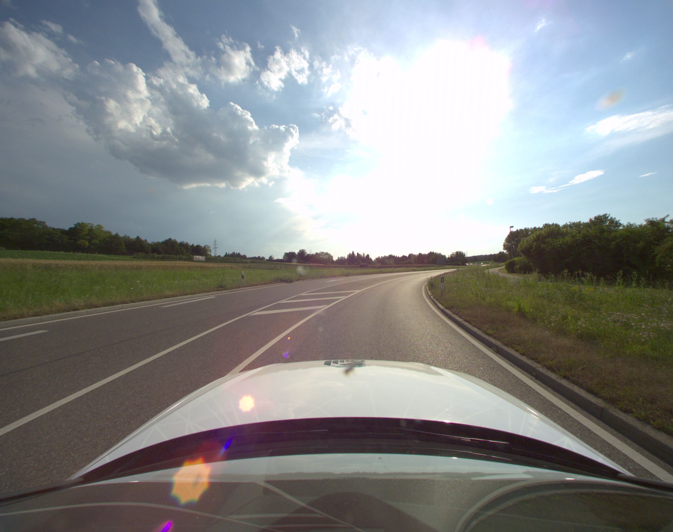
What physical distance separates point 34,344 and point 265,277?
61.1ft

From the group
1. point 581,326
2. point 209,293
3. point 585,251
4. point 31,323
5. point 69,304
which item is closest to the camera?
point 581,326

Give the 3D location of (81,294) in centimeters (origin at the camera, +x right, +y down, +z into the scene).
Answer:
(-1021, 115, 988)

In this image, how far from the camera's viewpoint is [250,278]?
831 inches

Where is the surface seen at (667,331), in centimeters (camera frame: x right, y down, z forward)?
(468, 94, 361)

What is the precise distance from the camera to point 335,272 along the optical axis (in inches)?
1522

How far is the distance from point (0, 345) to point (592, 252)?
78.2 ft

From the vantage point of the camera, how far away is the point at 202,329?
5.98 meters

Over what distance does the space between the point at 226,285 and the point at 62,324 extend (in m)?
8.18

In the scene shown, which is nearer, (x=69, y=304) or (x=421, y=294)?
(x=69, y=304)

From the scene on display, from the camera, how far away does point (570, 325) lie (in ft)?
15.5

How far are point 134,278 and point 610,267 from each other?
85.9 feet

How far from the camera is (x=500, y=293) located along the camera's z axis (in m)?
8.62

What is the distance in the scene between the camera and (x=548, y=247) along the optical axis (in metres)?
18.5

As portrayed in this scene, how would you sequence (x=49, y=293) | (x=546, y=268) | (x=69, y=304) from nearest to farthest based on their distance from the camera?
(x=69, y=304), (x=49, y=293), (x=546, y=268)

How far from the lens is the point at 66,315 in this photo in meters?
7.17

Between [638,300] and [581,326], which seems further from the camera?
[638,300]

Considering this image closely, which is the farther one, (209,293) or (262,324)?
(209,293)

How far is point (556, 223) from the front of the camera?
20477mm

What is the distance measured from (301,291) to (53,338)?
1051 cm

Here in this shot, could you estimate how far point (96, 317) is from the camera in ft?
24.0

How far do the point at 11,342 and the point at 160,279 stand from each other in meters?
10.6

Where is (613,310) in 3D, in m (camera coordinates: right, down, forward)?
(5.62, 0.94, 5.19)
